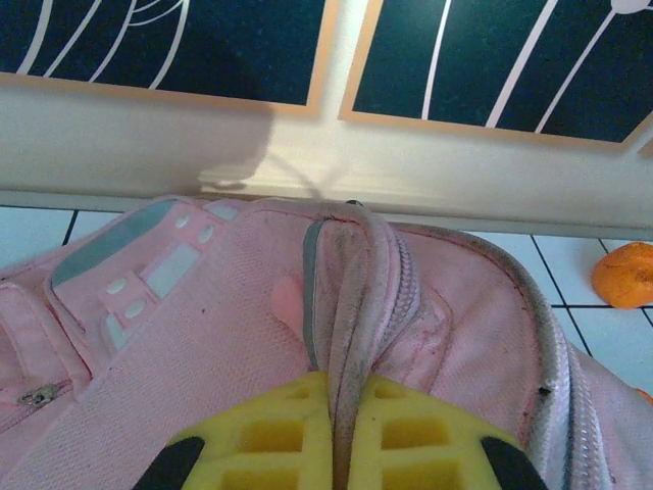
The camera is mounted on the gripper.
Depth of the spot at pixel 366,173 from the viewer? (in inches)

About 17.0 in.

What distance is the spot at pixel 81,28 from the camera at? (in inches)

About 11.6 in.

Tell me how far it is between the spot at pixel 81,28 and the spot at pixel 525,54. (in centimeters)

About 35.6 cm.

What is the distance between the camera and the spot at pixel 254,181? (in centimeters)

About 42.3 cm.

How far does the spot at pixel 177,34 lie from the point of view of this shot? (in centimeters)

About 30.4 cm.

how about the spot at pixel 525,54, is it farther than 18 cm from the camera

Yep.

